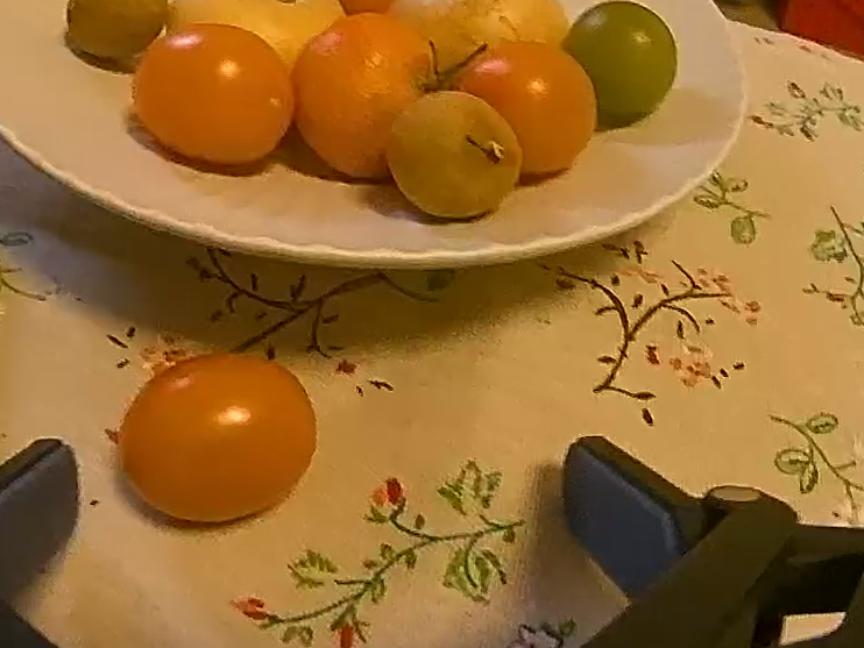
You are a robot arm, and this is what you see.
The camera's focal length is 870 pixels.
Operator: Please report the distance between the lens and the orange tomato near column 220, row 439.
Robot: 15cm
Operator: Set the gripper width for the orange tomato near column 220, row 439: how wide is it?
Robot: 4cm
